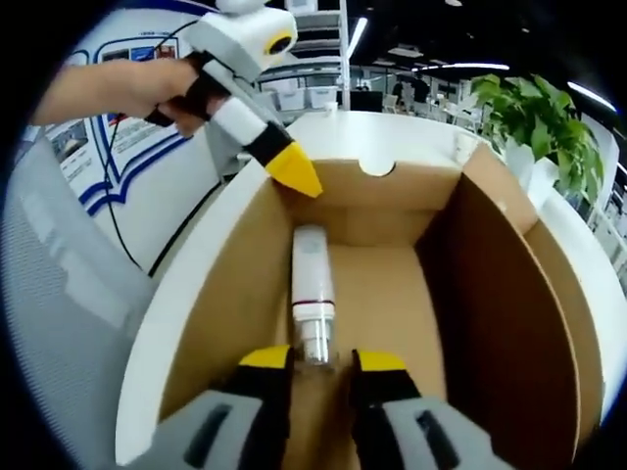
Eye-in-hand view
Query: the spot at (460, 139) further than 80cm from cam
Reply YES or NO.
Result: NO
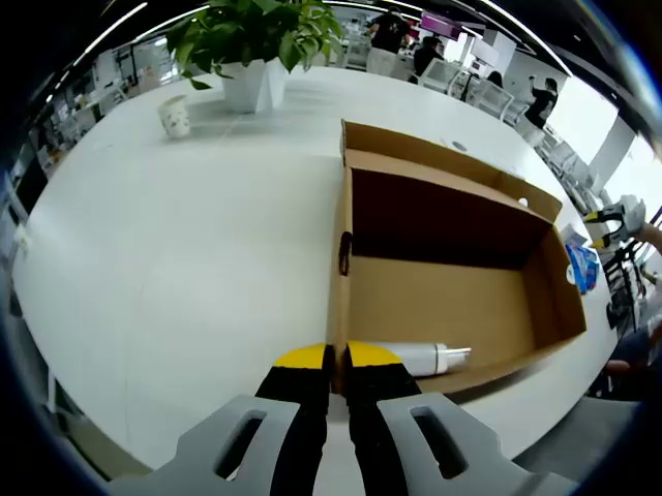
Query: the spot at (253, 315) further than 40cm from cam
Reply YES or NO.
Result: NO
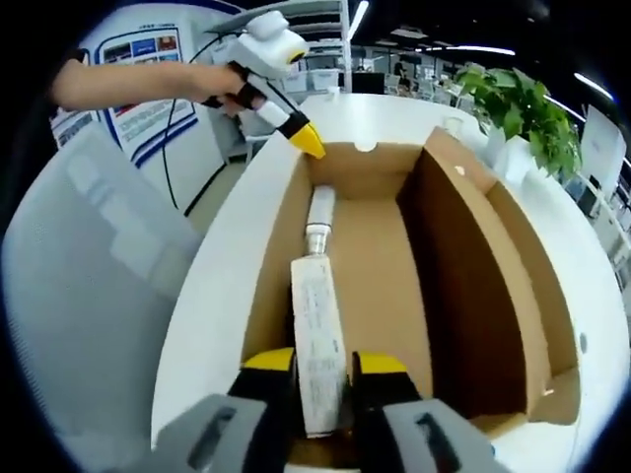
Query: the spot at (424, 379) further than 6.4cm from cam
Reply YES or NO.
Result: YES
